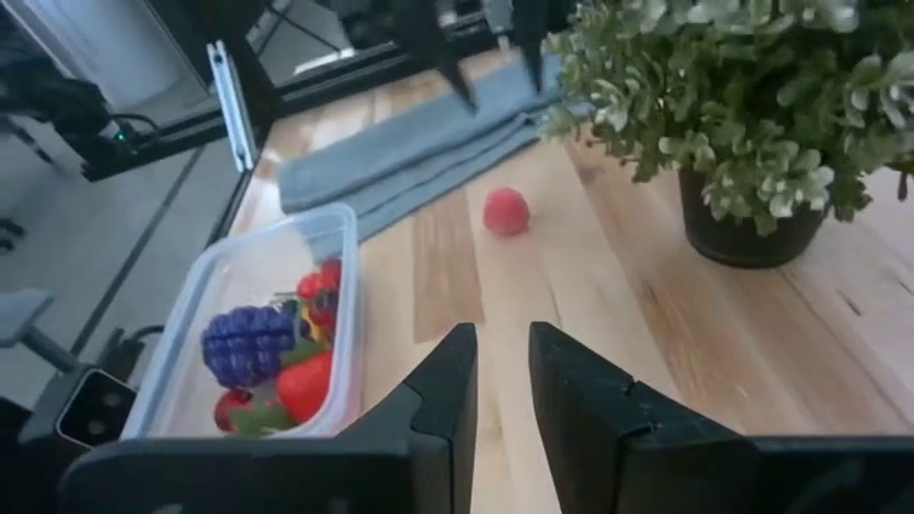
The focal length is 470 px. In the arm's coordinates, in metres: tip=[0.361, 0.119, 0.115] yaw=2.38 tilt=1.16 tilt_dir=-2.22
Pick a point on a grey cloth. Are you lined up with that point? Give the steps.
Grey cloth: at (413, 159)
Where the gripper would land if it went straight down: below the image
Offset right in the image ≈ -0.088 m
Offset up in the image ≈ 0.303 m
Image right, in the arm's axes = (cos(yaw), sin(yaw)) = (cos(2.38), sin(2.38)) = (-0.724, 0.690)
Image up, in the arm's axes = (-sin(yaw), cos(yaw)) = (-0.690, -0.724)
Move = offset right * image right + offset up * image up = -0.088 * (-0.724, 0.690) + 0.303 * (-0.690, -0.724) = (-0.145, -0.280) m
Goal = tip + move = (0.361, 0.119) + (-0.145, -0.280) = (0.216, -0.161) m
Length of the move = sqrt((-0.145)^2 + (-0.280)^2) = 0.315 m
Lined up (within 0.02 m)? 0.315 >= 0.02, so no
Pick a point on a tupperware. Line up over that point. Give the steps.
Tupperware: at (229, 280)
Where the gripper would land if it went straight down: below the image
Offset right in the image ≈ -0.206 m
Offset up in the image ≈ 0.157 m
Image right, in the arm's axes = (cos(yaw), sin(yaw)) = (cos(2.38), sin(2.38)) = (-0.724, 0.690)
Image up, in the arm's axes = (-sin(yaw), cos(yaw)) = (-0.690, -0.724)
Move = offset right * image right + offset up * image up = -0.206 * (-0.724, 0.690) + 0.157 * (-0.690, -0.724) = (0.041, -0.256) m
Goal = tip + move = (0.361, 0.119) + (0.041, -0.256) = (0.402, -0.137) m
Length of the move = sqrt(0.041^2 + (-0.256)^2) = 0.259 m
Lined up already (within 0.02 m)? 0.259 >= 0.02, so no
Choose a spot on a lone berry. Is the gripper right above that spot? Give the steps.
Lone berry: at (506, 213)
Where the gripper would land if it went straight down: below the image
Offset right in the image ≈ -0.008 m
Offset up in the image ≈ 0.183 m
Image right, in the arm's axes = (cos(yaw), sin(yaw)) = (cos(2.38), sin(2.38)) = (-0.724, 0.690)
Image up, in the arm's axes = (-sin(yaw), cos(yaw)) = (-0.690, -0.724)
Move = offset right * image right + offset up * image up = -0.008 * (-0.724, 0.690) + 0.183 * (-0.690, -0.724) = (-0.120, -0.138) m
Goal = tip + move = (0.361, 0.119) + (-0.120, -0.138) = (0.241, -0.019) m
Length of the move = sqrt((-0.120)^2 + (-0.138)^2) = 0.183 m
Lined up (within 0.02 m)? 0.183 >= 0.02, so no
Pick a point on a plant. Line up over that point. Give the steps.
Plant: at (729, 99)
Where the gripper would land if it went straight down: below the image
Offset right in the image ≈ 0.085 m
Offset up in the image ≈ 0.091 m
Image right, in the arm's axes = (cos(yaw), sin(yaw)) = (cos(2.38), sin(2.38)) = (-0.724, 0.690)
Image up, in the arm's axes = (-sin(yaw), cos(yaw)) = (-0.690, -0.724)
Move = offset right * image right + offset up * image up = 0.085 * (-0.724, 0.690) + 0.091 * (-0.690, -0.724) = (-0.124, -0.007) m
Goal = tip + move = (0.361, 0.119) + (-0.124, -0.007) = (0.237, 0.112) m
Length of the move = sqrt((-0.124)^2 + (-0.007)^2) = 0.124 m
Lined up already (within 0.02 m)? 0.124 >= 0.02, so no
